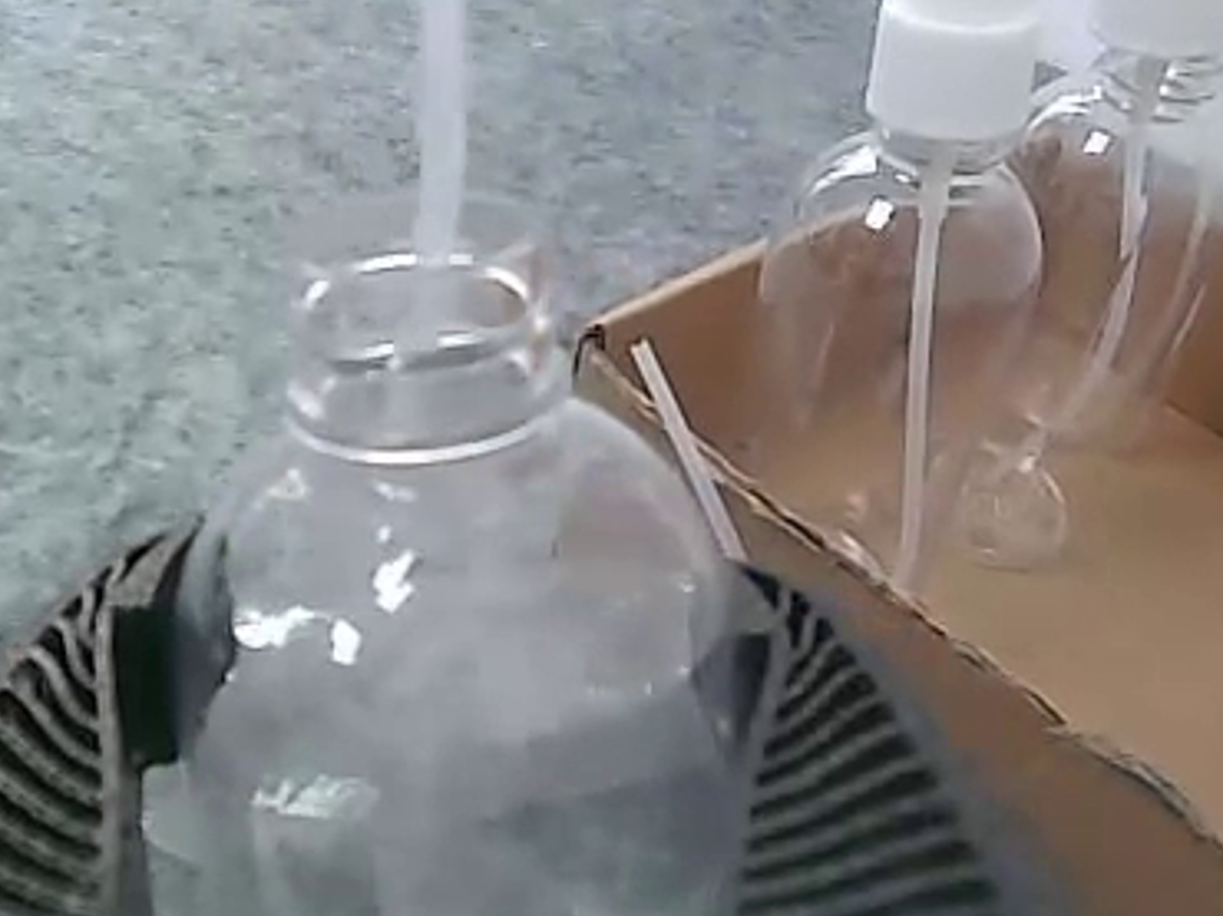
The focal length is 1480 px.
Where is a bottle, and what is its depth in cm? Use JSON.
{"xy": [904, 262], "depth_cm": 23.2}
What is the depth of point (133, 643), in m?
0.111
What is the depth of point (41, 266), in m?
0.344
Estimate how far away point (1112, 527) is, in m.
0.316
